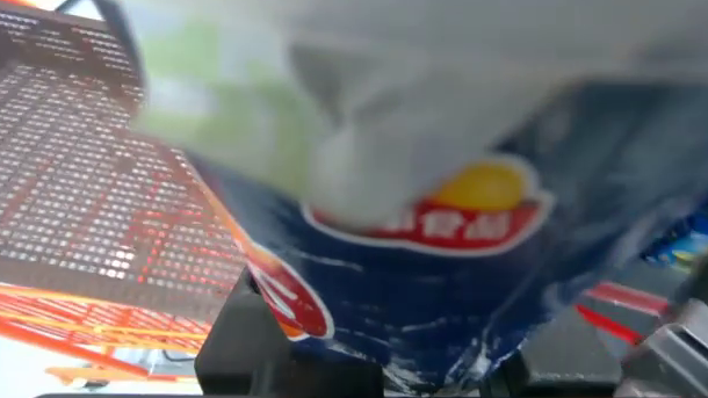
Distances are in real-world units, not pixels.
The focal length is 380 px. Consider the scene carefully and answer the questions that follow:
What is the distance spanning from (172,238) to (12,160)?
0.235 m

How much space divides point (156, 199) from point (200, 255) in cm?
9.8

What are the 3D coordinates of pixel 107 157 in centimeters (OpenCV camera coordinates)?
(-32.0, -5.4, 48.7)

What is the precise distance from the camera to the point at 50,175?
0.464 m

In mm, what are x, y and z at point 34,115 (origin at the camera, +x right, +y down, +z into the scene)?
(-428, -112, 500)

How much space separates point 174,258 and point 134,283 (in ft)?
0.157

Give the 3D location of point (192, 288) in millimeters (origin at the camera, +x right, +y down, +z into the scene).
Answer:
(-179, 99, 417)

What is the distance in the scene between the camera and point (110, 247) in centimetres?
42.7

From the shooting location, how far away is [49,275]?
15.84 inches

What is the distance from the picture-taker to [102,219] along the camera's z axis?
443 millimetres

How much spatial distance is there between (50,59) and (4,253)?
29.0 centimetres

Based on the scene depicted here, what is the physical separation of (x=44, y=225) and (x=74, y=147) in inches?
4.46

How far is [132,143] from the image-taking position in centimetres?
50.0

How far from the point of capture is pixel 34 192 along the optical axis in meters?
0.449

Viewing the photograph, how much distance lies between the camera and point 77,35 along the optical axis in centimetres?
51.1

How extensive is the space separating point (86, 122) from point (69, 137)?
0.030 metres

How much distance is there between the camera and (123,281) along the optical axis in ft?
1.343

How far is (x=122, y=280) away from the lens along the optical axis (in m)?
0.409
